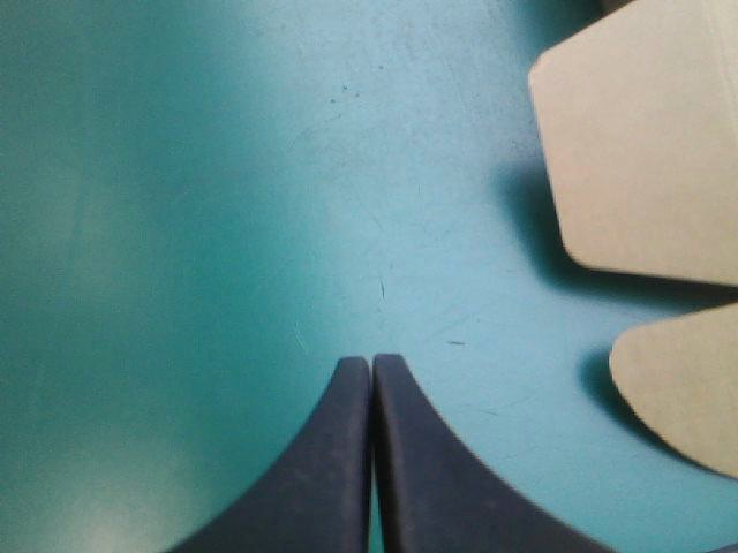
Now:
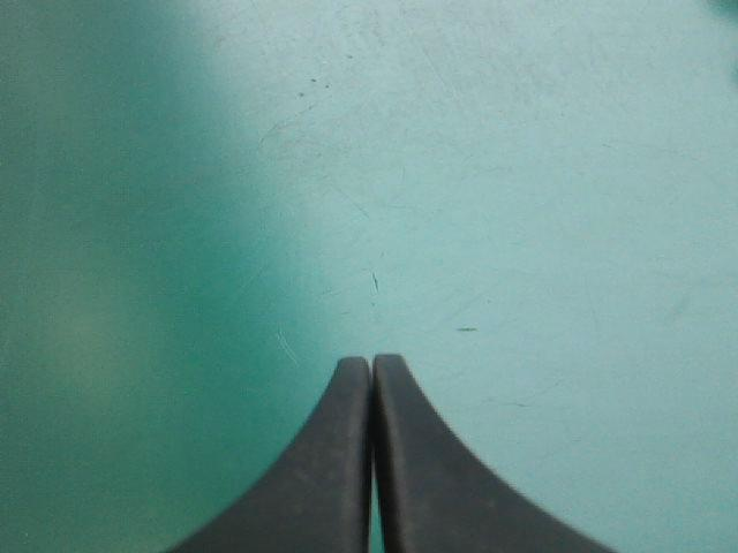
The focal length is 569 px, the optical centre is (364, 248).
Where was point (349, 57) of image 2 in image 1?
[381, 67]
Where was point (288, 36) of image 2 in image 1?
[326, 38]
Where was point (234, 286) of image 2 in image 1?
[259, 279]
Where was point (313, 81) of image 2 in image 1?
[344, 88]
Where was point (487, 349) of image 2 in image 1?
[471, 363]
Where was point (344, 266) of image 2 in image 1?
[356, 273]
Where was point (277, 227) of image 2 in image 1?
[300, 229]
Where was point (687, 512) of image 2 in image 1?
[615, 517]
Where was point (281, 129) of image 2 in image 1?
[312, 133]
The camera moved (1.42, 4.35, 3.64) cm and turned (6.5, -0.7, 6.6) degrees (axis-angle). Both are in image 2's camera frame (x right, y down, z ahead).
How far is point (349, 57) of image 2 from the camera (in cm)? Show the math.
Same point in image 1: (381, 67)
Lens distortion: small
Without the rotation = (381, 67) rotated by (-6.5, 0.7, -6.6) degrees = (371, 135)
Shift in y = 135 − 57 = 78 px
Pixels from centre = 135 − 248 = -113 px
Depth = (focal length × move down − pixels from centre × move ahead) ÷ shift = (569 × 4.35 − (-113) × 3.64) ÷ 78 = (2475.15 − (-411.32)) ÷ 78 = 2886.47 ÷ 78 = 37.0 cm
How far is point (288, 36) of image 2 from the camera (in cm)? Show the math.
Same point in image 1: (326, 38)
Lens distortion: small
Without the rotation = (326, 38) rotated by (-6.5, 0.7, -6.6) degrees = (315, 114)
Shift in y = 114 − 36 = 78 px
Pixels from centre = 114 − 248 = -134 px
Depth = (focal length × move down − pixels from centre × move ahead) ÷ shift = (569 × 4.35 − (-134) × 3.64) ÷ 78 = (2475.15 − (-487.76)) ÷ 78 = 2962.91 ÷ 78 = 38.0 cm
